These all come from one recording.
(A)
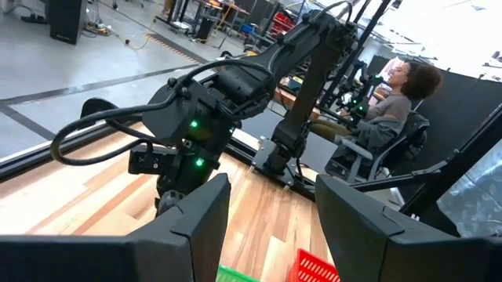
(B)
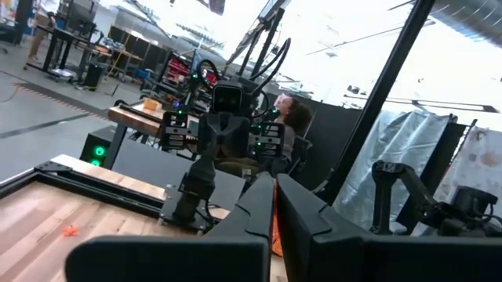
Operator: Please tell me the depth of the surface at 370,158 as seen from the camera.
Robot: 112.6 inches.
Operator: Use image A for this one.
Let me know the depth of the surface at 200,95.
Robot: 11.3 inches.
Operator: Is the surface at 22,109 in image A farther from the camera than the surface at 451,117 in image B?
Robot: No.
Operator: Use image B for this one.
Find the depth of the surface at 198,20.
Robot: 196.3 inches.
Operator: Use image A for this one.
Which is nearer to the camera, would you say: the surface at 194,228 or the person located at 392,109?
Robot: The surface at 194,228.
